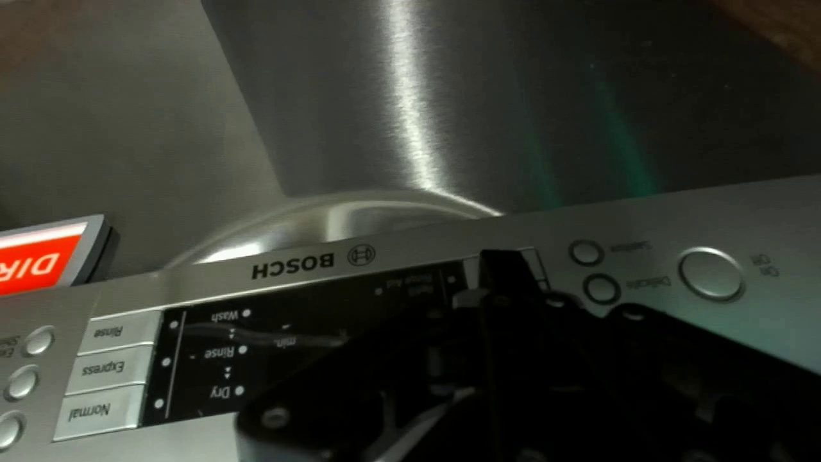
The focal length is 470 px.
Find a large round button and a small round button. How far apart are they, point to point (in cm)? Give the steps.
Large round button: pixel (708, 270), depth ≈ 17.5 cm
Small round button: pixel (603, 290), depth ≈ 17.2 cm
Difference across the image ≈ 4.1 cm
Depth difference = 17.5 - 17.2 = 0.3 cm
Straight-line distance = √(difference across the image² + depth difference²) = √(4.1² + 0.3²) = 4.1 cm
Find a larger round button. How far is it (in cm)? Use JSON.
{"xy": [13, 424], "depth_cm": 16.5}
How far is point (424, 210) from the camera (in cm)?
23.4
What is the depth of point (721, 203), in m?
0.194
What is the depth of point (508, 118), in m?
0.281
